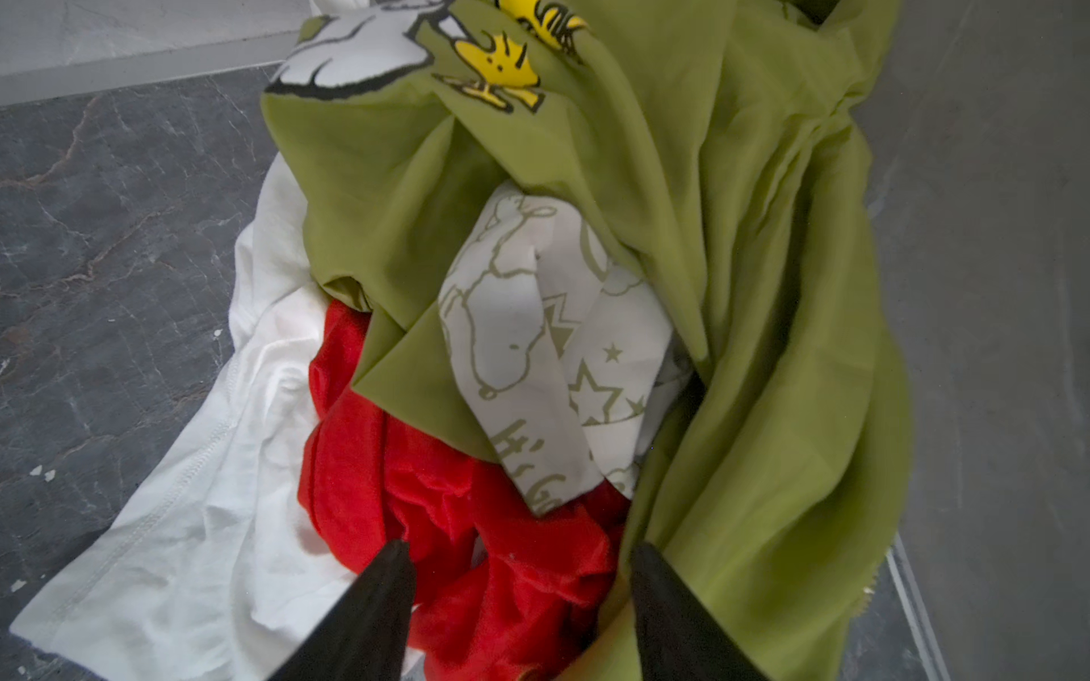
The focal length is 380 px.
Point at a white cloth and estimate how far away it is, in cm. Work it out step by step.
Pixel: (585, 344)
Edge pixels: (482, 213), (636, 478)
Apparent span = √((636 - 482)² + (478 - 213)²) = 306 px
Real span ≈ 10.1 cm
Distance from the camera = focal length × real span / apparent span = 380 × 10.1 / 306 = 12.5 cm
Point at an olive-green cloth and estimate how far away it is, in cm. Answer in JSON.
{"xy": [683, 123], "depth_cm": 12.7}
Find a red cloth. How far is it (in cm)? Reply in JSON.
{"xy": [505, 616], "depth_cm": 13.0}
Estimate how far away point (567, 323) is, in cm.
12.1
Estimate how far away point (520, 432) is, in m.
0.109
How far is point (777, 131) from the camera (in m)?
0.145
